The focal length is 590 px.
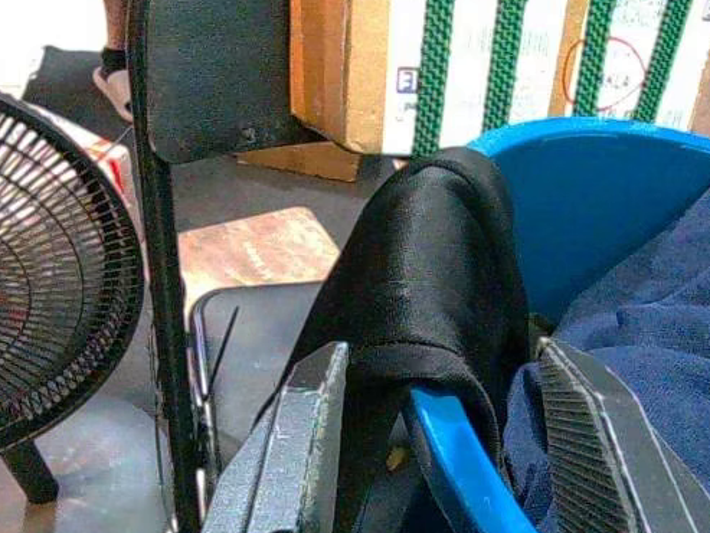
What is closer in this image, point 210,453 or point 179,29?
point 179,29

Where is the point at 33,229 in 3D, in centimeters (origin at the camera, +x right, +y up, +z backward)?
(-24.5, 2.8, -45.1)

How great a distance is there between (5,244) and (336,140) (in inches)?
11.41

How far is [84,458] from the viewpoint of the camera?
78.5 cm

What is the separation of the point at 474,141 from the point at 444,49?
0.061 meters

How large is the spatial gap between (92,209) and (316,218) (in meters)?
0.771

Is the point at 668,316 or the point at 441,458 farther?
the point at 668,316

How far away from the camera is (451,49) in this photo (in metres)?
0.301

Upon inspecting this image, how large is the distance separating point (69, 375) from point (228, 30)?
0.335 meters

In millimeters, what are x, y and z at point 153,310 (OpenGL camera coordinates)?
(-140, -31, -411)

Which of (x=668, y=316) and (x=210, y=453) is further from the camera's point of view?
(x=210, y=453)

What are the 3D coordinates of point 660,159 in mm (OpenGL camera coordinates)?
(169, 60, -318)

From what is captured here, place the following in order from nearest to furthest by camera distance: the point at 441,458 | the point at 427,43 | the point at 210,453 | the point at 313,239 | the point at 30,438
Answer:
the point at 441,458, the point at 427,43, the point at 210,453, the point at 30,438, the point at 313,239

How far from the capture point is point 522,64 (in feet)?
1.042

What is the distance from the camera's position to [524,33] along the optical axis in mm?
312

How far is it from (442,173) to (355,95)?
3.57 inches

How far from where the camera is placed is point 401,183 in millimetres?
231

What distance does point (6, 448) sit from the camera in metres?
0.509

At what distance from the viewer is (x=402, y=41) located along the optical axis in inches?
11.49

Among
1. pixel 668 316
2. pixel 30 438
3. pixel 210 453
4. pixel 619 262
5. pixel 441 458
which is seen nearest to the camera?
pixel 441 458

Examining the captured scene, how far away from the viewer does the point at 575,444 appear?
0.282ft

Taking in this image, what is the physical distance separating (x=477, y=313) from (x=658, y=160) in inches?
7.49

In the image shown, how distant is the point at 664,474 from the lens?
0.232 ft
